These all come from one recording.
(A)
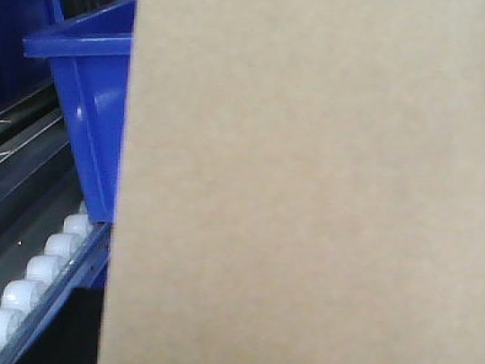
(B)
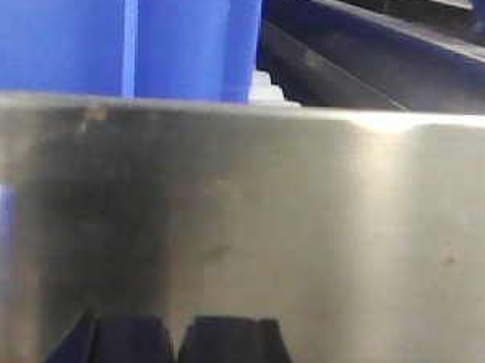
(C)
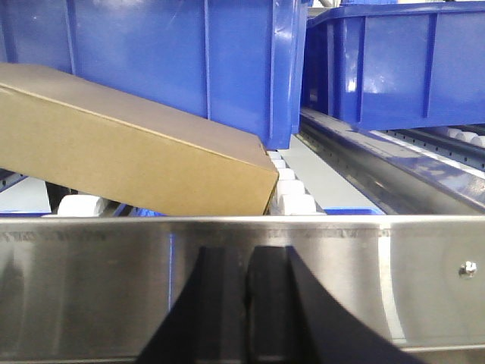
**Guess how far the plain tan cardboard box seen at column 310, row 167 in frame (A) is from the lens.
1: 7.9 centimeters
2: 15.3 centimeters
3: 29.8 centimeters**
1: 7.9 centimeters

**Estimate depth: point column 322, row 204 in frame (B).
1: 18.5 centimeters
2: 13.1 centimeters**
1: 18.5 centimeters

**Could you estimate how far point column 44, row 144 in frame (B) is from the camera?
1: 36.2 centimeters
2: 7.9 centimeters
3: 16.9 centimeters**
3: 16.9 centimeters

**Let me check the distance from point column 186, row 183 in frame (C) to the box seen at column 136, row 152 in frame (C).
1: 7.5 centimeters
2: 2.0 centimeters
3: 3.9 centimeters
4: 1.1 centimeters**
3: 3.9 centimeters

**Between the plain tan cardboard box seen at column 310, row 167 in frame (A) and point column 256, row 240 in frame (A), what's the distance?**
1.2 centimeters

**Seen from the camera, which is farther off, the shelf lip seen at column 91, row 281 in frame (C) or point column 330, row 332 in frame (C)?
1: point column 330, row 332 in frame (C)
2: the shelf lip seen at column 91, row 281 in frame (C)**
2: the shelf lip seen at column 91, row 281 in frame (C)

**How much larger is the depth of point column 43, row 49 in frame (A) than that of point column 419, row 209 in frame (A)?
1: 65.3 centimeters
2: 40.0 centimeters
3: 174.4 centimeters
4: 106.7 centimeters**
2: 40.0 centimeters

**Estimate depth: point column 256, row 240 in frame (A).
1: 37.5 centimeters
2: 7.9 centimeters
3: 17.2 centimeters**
2: 7.9 centimeters

